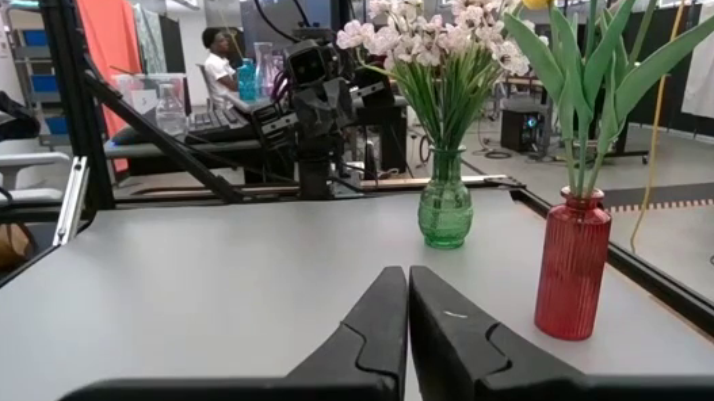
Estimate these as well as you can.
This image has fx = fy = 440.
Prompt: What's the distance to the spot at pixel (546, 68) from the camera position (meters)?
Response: It's 0.364 meters away.

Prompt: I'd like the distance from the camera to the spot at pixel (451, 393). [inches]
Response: I'd estimate 2.7 inches.

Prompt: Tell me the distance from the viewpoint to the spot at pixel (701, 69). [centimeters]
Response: Close to 506.7 centimeters.

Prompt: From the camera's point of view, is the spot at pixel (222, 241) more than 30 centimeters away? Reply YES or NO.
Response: YES

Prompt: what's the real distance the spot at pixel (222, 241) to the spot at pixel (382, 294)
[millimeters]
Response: 572 millimeters

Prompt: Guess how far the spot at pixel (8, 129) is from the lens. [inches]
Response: The camera is 30.7 inches from the spot at pixel (8, 129).

